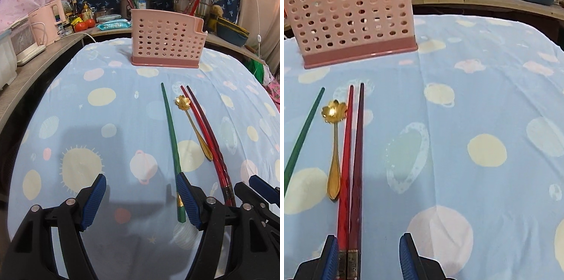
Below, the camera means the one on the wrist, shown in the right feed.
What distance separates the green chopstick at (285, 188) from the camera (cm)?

Estimated at 16.9cm.

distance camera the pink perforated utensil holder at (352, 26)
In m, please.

0.304m or so.

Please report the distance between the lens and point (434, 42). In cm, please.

36.7cm or so.

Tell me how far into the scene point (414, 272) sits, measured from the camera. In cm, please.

8.1cm.

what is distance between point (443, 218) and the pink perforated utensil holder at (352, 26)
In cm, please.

approx 29.2cm

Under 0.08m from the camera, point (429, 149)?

no

